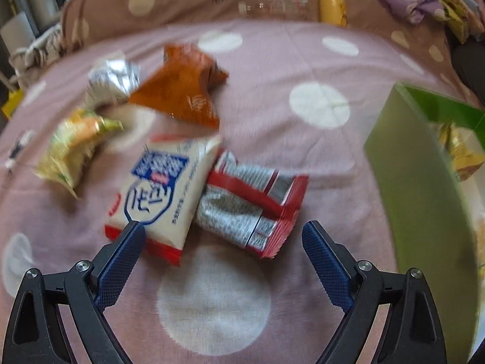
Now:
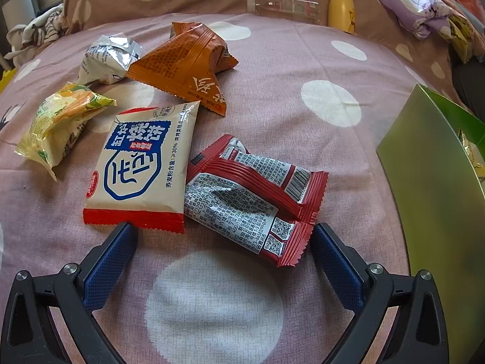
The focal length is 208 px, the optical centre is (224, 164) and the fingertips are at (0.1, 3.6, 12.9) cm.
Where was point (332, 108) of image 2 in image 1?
[320, 110]
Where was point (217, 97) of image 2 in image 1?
[210, 114]
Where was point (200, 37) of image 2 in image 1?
[189, 62]
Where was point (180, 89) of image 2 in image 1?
[176, 109]
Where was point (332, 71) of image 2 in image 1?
[321, 72]
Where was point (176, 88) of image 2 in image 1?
[172, 108]
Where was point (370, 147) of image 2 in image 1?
[357, 145]
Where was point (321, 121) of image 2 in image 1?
[308, 125]
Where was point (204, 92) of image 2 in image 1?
[198, 110]
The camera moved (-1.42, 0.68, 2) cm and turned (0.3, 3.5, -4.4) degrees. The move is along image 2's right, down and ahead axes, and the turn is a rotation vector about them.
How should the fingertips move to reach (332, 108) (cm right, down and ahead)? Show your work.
Match in image 1: (320, 110)
Lens distortion: too large to triangulate
Depth by eye ≈ 16.7 cm
Right of the camera ≈ 9.9 cm
Down from the camera ≈ -5.2 cm
From the fingertips = (right, down, depth) − fingertips = (9.9, -5.2, 16.7) − (0.1, 3.6, 12.9) = (9.8, -8.8, 3.8) cm
Is that point where the fingertips would close? no
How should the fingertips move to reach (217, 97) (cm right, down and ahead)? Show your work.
Match in image 1: (210, 114)
Lens distortion: small
Corrected for the turn = (210, 114) rotated by (-0.3, -3.5, 4.4) degrees = (201, 113)
Disparity in x = 201 − 217 = -16 px
Pixels from centre = 201 − 224 = -23 px
Depth = (focal length × move right − pixels from centre × move ahead) / disparity = (208 × (-1.42) − (-23) × 2) / (-16) = (-295.36 − (-46)) / (-16) = -249.36 / (-16) = 15.6 cm
Right of the camera ≈ -0.6 cm
Down from the camera ≈ -5.2 cm
From the fingertips = (right, down, depth) − fingertips = (-0.6, -5.2, 15.6) − (0.1, 3.6, 12.9) = (-0.7, -8.8, 2.7) cm
Is that point where the fingertips would close? no
